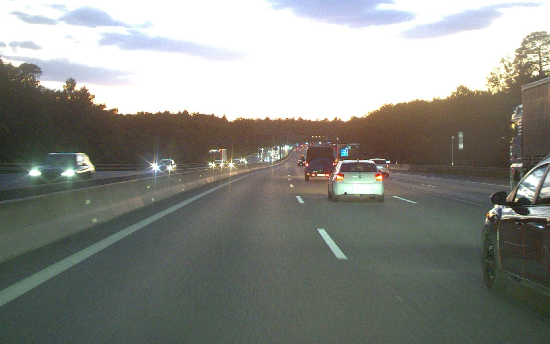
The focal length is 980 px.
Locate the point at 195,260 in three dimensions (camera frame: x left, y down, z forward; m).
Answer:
(1.16, 1.37, 14.68)

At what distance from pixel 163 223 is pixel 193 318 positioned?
1337 centimetres

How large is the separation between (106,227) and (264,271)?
8.55m

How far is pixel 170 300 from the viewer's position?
10701 mm

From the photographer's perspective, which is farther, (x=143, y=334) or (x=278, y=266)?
(x=278, y=266)

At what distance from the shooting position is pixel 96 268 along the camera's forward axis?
1359cm

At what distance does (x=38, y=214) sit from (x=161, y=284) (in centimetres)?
493

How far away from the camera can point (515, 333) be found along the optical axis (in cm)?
880

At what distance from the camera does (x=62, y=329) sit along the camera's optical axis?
881 cm

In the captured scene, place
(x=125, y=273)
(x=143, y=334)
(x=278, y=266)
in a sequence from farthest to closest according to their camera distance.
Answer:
(x=278, y=266) → (x=125, y=273) → (x=143, y=334)

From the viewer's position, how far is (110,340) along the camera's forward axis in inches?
328

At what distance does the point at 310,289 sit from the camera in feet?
38.6

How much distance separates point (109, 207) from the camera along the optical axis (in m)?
22.7

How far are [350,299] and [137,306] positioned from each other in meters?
2.33

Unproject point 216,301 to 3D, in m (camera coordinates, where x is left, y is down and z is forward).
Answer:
(0.62, 1.43, 10.64)

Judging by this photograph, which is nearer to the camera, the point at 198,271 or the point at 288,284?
the point at 288,284

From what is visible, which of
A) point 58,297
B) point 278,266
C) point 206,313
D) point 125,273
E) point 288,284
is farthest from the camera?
point 278,266

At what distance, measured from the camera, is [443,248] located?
1688 cm

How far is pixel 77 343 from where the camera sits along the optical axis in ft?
26.4

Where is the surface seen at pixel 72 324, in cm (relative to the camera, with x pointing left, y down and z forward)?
(185, 142, 900)

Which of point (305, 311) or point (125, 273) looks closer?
point (305, 311)

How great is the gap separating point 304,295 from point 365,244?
6.67 m

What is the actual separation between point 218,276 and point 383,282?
2154 millimetres
